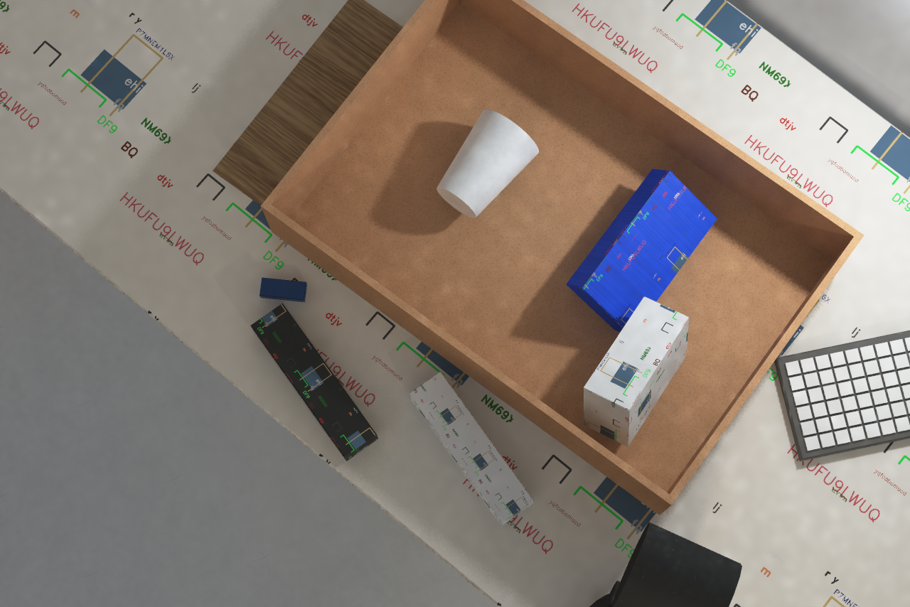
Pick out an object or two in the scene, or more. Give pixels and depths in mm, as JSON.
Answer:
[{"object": "cup", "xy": [486, 163], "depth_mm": 2064}, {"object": "block", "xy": [283, 289], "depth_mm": 2101}]

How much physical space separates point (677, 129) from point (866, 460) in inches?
18.48

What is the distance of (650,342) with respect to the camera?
1.987 m

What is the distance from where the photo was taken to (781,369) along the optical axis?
6.809 ft

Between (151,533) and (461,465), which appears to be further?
(151,533)

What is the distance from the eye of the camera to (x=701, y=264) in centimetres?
211.7

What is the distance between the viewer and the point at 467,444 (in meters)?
2.033

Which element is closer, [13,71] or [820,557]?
[820,557]

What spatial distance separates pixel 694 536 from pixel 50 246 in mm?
1521

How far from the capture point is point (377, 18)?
86.28 inches

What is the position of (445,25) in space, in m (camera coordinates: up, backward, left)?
(0.361, -2.188, 0.012)

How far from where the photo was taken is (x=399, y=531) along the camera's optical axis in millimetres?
2973

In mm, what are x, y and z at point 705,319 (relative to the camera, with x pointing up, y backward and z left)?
(-20, -2101, -313)

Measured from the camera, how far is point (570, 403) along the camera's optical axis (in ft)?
6.820

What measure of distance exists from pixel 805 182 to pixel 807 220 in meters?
0.102

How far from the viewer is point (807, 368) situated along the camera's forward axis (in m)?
2.073

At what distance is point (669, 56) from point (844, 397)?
493 millimetres

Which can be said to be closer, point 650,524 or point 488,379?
point 650,524
